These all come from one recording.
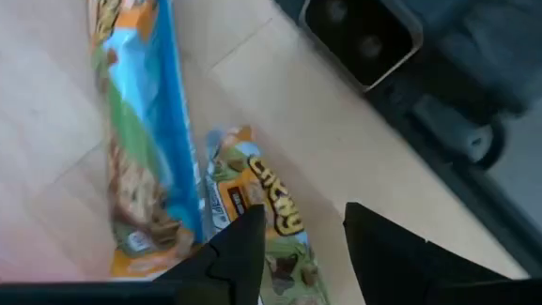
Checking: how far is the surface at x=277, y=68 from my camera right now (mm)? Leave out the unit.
144

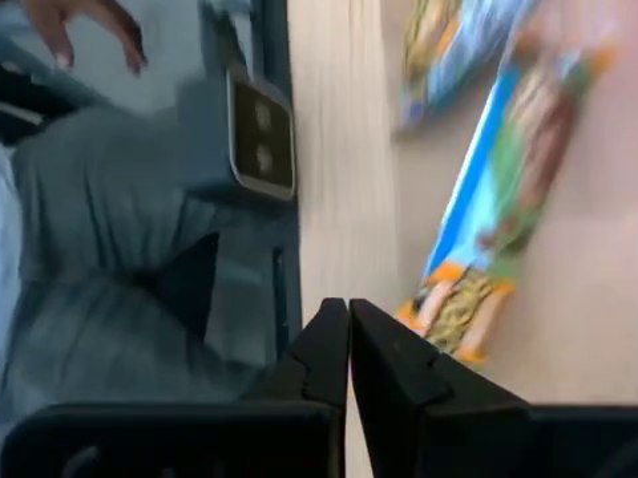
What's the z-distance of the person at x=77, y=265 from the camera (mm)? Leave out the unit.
550

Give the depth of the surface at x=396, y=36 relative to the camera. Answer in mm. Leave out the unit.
188

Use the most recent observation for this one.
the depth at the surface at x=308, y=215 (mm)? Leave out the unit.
196

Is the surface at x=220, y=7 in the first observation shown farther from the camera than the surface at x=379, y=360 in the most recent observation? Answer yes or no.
Yes

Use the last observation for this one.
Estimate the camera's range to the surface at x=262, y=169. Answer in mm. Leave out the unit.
168

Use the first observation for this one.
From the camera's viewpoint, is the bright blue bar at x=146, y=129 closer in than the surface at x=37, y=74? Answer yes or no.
Yes

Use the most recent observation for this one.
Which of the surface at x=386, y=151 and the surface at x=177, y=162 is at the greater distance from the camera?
surface at x=386, y=151

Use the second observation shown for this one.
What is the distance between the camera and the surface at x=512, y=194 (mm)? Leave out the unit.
140

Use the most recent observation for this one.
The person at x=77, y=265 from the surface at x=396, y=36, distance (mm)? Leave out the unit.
519

